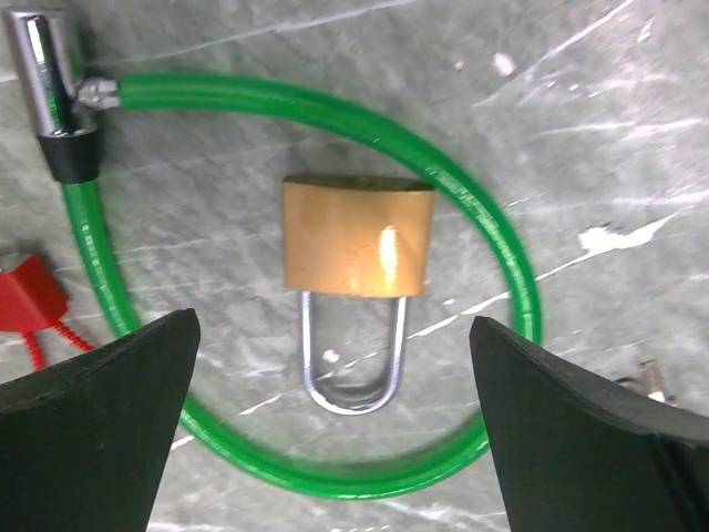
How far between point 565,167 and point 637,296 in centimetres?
6.8

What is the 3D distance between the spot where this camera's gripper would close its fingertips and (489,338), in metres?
0.047

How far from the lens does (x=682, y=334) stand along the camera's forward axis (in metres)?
0.209

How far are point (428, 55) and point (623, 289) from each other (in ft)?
0.413

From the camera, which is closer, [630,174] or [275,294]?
[630,174]

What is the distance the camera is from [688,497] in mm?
55

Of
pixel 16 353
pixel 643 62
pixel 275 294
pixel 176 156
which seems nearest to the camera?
pixel 643 62

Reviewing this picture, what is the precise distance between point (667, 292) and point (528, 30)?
123 mm

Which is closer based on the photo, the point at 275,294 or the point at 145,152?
the point at 145,152

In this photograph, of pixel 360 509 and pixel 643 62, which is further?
pixel 360 509

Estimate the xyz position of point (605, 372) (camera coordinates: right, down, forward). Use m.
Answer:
(0.116, 0.050, 0.220)

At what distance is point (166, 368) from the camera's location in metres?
0.126

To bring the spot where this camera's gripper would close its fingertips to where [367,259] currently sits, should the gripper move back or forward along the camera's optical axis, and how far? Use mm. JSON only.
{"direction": "forward", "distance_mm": 34}

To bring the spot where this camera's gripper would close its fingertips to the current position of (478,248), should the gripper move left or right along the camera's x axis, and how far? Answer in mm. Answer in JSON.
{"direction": "right", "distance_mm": 57}

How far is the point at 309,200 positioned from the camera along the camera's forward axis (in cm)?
17.6

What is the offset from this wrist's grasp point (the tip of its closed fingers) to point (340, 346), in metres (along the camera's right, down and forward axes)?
(0.000, 0.019, 0.075)

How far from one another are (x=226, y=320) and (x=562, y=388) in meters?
0.165

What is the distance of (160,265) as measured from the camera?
211 millimetres

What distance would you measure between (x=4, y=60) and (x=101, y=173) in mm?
51

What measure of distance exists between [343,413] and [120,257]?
12.9 centimetres

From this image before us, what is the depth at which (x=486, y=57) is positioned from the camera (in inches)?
6.54

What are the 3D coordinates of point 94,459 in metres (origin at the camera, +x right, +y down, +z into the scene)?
(-0.050, 0.037, 0.092)

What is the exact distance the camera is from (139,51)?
0.568 ft

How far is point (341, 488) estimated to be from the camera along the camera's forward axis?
0.251m

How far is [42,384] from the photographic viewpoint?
0.286 ft

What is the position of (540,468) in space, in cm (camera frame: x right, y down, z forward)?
(3.7, 4.0, 9.5)

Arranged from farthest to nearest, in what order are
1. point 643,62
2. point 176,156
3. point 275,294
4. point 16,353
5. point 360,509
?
point 360,509, point 16,353, point 275,294, point 176,156, point 643,62
